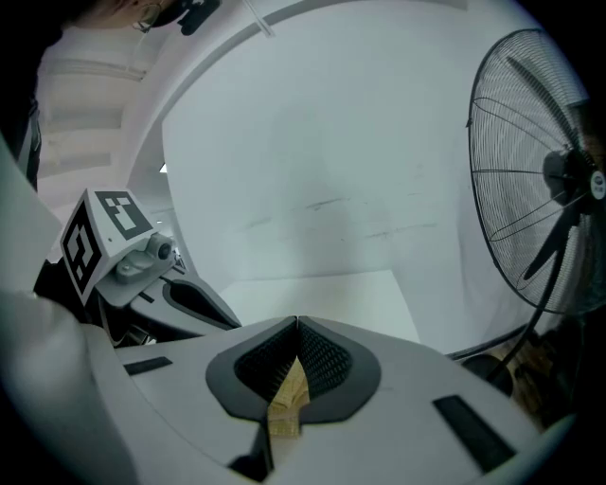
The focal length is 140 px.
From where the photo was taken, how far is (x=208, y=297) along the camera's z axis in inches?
5.44

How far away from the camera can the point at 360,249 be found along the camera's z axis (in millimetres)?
510

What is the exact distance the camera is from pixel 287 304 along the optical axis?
1.464 feet

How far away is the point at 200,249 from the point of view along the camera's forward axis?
81.8cm

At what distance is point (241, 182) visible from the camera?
0.587 metres

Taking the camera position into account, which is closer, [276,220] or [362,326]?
[362,326]

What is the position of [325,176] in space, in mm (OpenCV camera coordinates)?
(85, -238, 477)

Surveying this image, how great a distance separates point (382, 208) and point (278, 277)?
52.1 cm

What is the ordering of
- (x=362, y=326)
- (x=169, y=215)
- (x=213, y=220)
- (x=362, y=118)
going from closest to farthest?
(x=362, y=326), (x=362, y=118), (x=213, y=220), (x=169, y=215)

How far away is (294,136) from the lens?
0.464 metres

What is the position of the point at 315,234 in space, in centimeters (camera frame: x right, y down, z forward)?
(5.5, -3.6, 54.9)

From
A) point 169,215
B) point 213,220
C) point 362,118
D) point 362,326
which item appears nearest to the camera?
point 362,326

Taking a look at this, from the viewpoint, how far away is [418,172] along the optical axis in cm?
37.2

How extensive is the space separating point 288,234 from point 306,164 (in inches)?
11.09

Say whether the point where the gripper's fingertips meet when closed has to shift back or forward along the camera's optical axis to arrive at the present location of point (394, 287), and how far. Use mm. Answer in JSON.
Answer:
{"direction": "forward", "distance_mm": 269}

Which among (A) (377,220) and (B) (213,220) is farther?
(B) (213,220)

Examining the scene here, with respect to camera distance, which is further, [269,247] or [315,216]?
[269,247]

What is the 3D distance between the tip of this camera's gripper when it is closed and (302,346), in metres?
0.028

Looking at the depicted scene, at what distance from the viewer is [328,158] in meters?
0.455

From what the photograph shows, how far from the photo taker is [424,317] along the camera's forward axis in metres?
0.486

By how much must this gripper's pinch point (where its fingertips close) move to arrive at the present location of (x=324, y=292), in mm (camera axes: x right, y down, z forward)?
(84, 112, 360)

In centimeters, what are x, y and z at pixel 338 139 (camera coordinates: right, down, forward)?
(12.8, -36.1, 42.4)

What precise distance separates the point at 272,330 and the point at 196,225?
95.4cm

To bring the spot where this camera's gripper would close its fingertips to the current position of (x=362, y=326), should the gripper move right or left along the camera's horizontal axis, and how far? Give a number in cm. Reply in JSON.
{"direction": "right", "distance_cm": 14.8}

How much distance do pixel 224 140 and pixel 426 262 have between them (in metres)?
1.024

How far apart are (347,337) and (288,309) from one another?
392mm

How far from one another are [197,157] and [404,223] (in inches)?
41.65
